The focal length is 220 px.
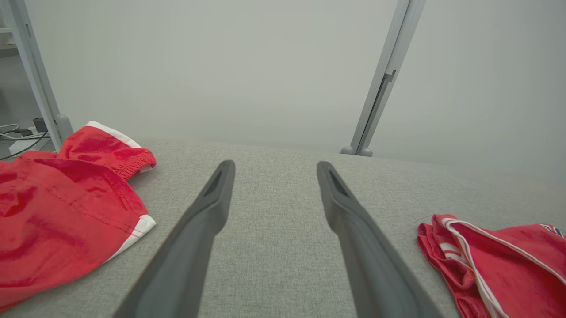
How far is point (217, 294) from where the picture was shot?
180 millimetres

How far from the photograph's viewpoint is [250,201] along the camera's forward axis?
279mm

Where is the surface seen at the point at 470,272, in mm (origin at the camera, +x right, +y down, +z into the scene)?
(179, 114, 196)

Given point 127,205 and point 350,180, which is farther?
point 350,180

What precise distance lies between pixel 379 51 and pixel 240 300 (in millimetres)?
654

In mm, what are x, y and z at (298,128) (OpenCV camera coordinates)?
(54, -80, 712)

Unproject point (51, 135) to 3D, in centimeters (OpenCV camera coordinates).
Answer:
(-81.5, -6.1, 72.7)

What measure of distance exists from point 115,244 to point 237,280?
117mm

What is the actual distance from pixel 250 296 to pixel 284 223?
0.282ft

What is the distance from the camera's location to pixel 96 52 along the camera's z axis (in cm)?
58.9

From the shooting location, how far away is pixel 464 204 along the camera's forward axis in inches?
12.84

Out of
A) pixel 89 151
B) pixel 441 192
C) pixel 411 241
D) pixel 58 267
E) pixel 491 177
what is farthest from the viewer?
pixel 491 177

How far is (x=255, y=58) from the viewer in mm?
603

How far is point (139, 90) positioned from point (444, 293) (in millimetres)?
807

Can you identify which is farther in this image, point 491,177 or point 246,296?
point 491,177

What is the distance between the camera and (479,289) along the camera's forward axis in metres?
0.188

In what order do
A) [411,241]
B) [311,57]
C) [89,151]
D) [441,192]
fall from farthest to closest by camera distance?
[311,57]
[441,192]
[89,151]
[411,241]

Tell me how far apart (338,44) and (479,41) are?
1.302 feet

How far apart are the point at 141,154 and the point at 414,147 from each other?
799 millimetres

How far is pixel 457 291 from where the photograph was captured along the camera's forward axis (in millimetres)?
197

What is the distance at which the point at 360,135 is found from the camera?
0.730m

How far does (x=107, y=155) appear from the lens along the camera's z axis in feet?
0.970

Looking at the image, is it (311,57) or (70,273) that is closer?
(70,273)
